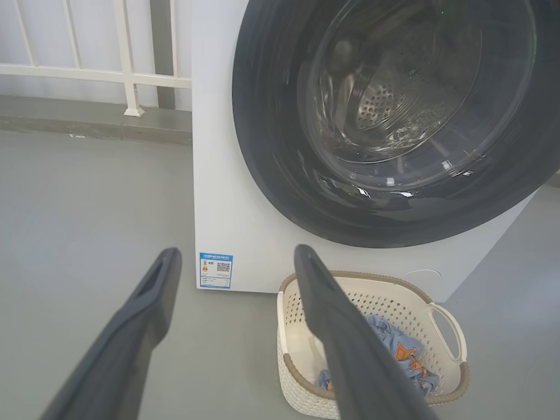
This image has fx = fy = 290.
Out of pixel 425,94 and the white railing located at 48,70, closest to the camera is pixel 425,94.
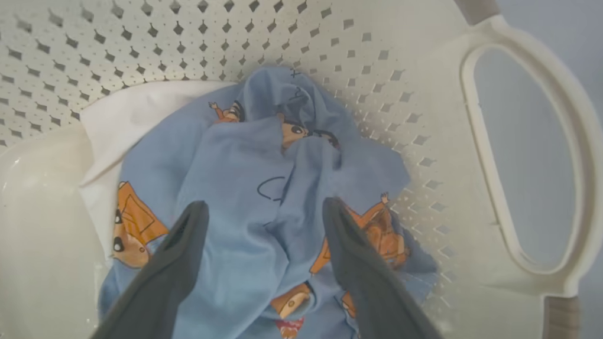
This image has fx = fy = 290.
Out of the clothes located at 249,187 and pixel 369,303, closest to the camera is pixel 369,303.
